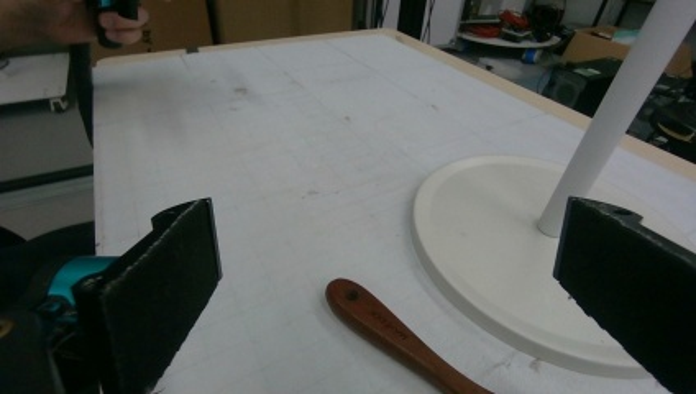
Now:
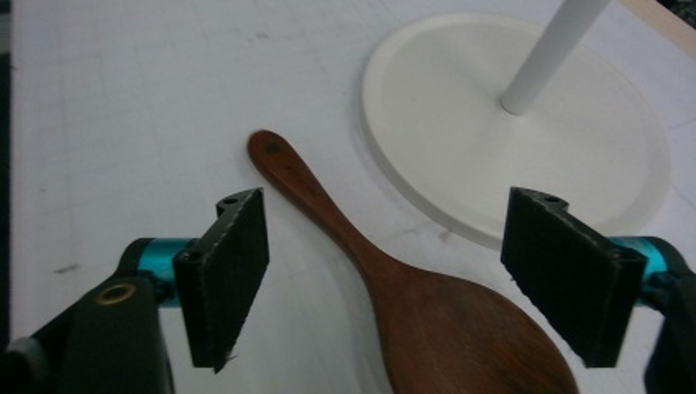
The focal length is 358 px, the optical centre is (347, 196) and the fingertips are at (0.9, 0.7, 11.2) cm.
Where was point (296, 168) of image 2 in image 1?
[380, 313]
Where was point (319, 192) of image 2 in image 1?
[408, 335]
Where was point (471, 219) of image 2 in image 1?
[556, 343]
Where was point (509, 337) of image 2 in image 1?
out of view
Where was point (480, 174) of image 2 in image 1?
[546, 297]
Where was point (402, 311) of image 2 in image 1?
out of view
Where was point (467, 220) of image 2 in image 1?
[552, 345]
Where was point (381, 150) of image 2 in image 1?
[451, 284]
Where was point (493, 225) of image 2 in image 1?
[581, 348]
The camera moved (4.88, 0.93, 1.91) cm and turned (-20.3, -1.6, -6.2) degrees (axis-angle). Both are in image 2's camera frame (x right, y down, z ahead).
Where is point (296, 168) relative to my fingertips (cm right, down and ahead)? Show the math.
Same point in image 1: (380, 313)
Lens distortion: small
Without the rotation = (380, 313) rotated by (20.3, 1.6, 6.2) degrees = (383, 186)
Shift in x = 383 - 296 = 87 px
Pixels from centre = 383 - 347 = 36 px
Depth = (focal length * move right - pixels from centre * move ahead) / shift = (358 * 4.88 - 36 * 1.91) / 87 = (1747.04 - 68.76) / 87 = 1678.28 / 87 = 19.3 cm
Right of the camera = (x - centre x) * depth / focal length = (296 - 347) * 19.3 / 358 = -2.7 cm
Down from the camera = (y - centre y) * depth / focal length = (168 - 196) * 19.3 / 358 = -1.5 cm
From the fingertips = (right, down, depth) - fingertips = (-2.7, -1.5, 19.3) - (0.9, 0.7, 11.2) = (-3.6, -2.2, 8.1) cm
Would closing now pinch that exact spot? no
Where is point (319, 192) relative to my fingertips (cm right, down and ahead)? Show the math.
Same point in image 1: (408, 335)
Lens distortion: small
Without the rotation = (408, 335) rotated by (20.3, 1.6, 6.2) degrees = (406, 208)
Shift in x = 406 - 319 = 87 px
Pixels from centre = 406 - 347 = 59 px
Depth = (focal length * move right - pixels from centre * move ahead) / shift = (358 * 4.88 - 59 * 1.91) / 87 = (1747.04 - 112.69) / 87 = 1634.35 / 87 = 18.8 cm
Right of the camera = (x - centre x) * depth / focal length = (319 - 347) * 18.8 / 358 = -1.5 cm
Down from the camera = (y - centre y) * depth / focal length = (192 - 196) * 18.8 / 358 = -0.2 cm
From the fingertips = (right, down, depth) - fingertips = (-1.5, -0.2, 18.8) - (0.9, 0.7, 11.2) = (-2.4, -0.9, 7.6) cm
Would closing now pinch that exact spot? no
